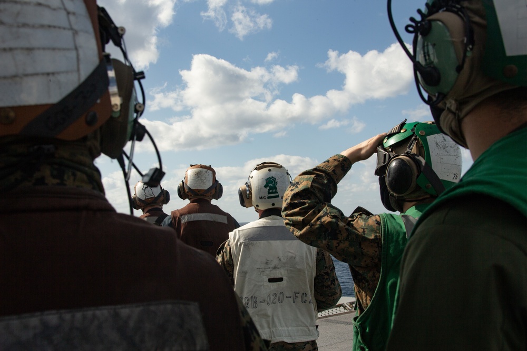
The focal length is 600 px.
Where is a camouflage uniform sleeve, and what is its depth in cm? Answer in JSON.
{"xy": [335, 224], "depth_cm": 162.4}
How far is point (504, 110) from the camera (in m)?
1.100
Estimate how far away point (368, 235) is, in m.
1.602
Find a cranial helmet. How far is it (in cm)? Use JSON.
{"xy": [416, 163], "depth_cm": 169.4}
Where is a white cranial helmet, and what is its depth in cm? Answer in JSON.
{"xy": [265, 187], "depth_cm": 252.6}
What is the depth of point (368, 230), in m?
1.611
